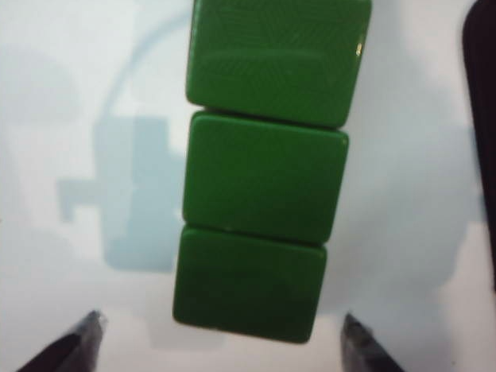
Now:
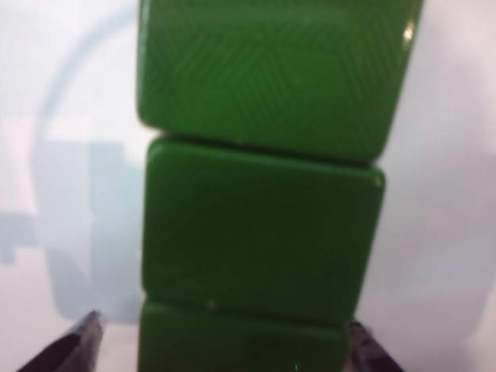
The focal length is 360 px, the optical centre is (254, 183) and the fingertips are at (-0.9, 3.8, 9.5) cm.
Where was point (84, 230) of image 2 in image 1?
[127, 198]
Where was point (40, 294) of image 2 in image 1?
[92, 248]
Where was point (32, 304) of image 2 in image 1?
[85, 256]
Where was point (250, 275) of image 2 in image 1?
[257, 207]
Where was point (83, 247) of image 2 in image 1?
[126, 211]
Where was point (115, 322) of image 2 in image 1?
[150, 271]
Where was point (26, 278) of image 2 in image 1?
[82, 234]
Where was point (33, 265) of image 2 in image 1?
[89, 223]
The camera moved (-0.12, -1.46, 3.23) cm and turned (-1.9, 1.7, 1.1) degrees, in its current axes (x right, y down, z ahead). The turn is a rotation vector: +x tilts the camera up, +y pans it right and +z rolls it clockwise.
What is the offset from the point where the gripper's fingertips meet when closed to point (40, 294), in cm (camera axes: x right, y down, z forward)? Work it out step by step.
Same point in image 1: (92, 248)
Lens distortion: small
Corrected for the turn = (92, 248) rotated by (1.9, -1.7, -1.1) degrees = (81, 240)
Disparity in y = 240 - 294 = -54 px
Pixels from centre = 240 - 183 = 57 px
Depth = (focal length × move down - pixels from centre × move ahead) / disparity = (360 × (-1.46) - 57 × 3.23) / (-54) = (-525.6 - 184.11) / (-54) = -709.71 / (-54) = 13.1 cm
Right of the camera = (x - centre x) × depth / focal length = (40 - 254) × 13.1 / 360 = -7.8 cm
Down from the camera = (y - centre y) × depth / focal length = (294 - 183) × 13.1 / 360 = 4.0 cm
From the fingertips = (right, down, depth) - fingertips = (-7.8, 4.0, 13.1) - (-0.9, 3.8, 9.5) = (-6.9, 0.2, 3.6) cm
Between the fingers? no
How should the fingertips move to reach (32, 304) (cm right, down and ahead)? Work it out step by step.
Same point in image 1: (85, 256)
Lens distortion: small
Corrected for the turn = (85, 256) rotated by (1.9, -1.7, -1.1) degrees = (74, 248)
Disparity in y = 248 - 304 = -56 px
Pixels from centre = 248 - 183 = 65 px
Depth = (focal length × move down - pixels from centre × move ahead) / disparity = (360 × (-1.46) - 65 × 3.23) / (-56) = (-525.6 - 209.95) / (-56) = -735.55 / (-56) = 13.1 cm
Right of the camera = (x - centre x) × depth / focal length = (32 - 254) × 13.1 / 360 = -8.1 cm
Down from the camera = (y - centre y) × depth / focal length = (304 - 183) × 13.1 / 360 = 4.4 cm
From the fingertips = (right, down, depth) - fingertips = (-8.1, 4.4, 13.1) - (-0.9, 3.8, 9.5) = (-7.2, 0.6, 3.6) cm
Between the fingers? no
